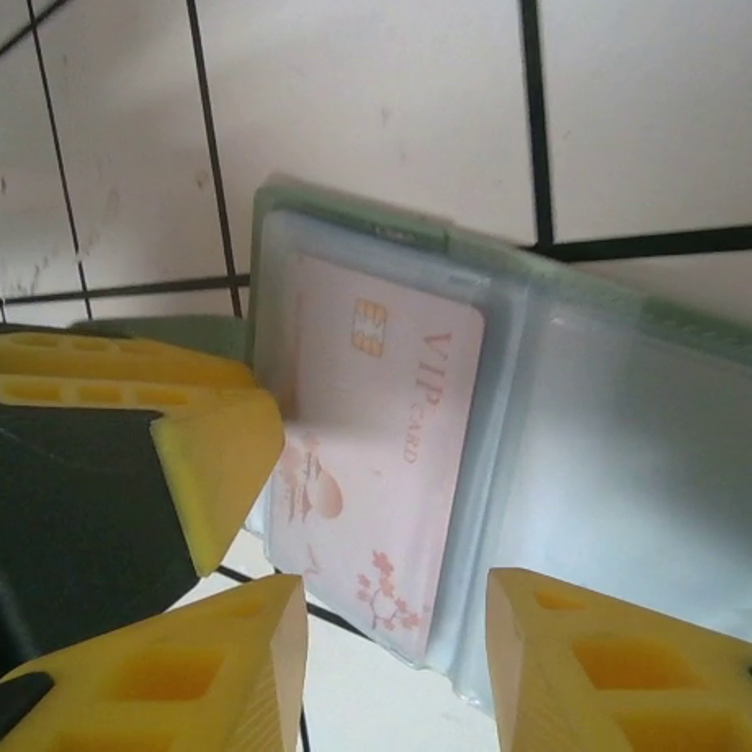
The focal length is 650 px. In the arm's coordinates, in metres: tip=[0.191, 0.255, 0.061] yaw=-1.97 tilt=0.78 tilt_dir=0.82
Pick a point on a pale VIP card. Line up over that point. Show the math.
Pale VIP card: at (383, 355)
Going straight down, the gripper lands at: (543, 508)
Error right in the picture ≈ -0.039 m
Error up in the picture ≈ 0.025 m
Picture right, in the arm's axes = (cos(yaw), sin(yaw)) = (cos(-1.97), sin(-1.97)) = (-0.389, -0.921)
Picture up, in the arm's axes = (-sin(yaw), cos(yaw)) = (0.921, -0.389)
Move = error right × picture right + error up × picture up = -0.039 × (-0.389, -0.921) + 0.025 × (0.921, -0.389) = (0.038, 0.026) m
New position = tip + move = (0.191, 0.255) + (0.038, 0.026) = (0.229, 0.281) m
Length of the move = √(0.038² + 0.026²) = 0.046 m
Lined up to begin with (within 0.02 m)? 0.046 ≥ 0.02, so no
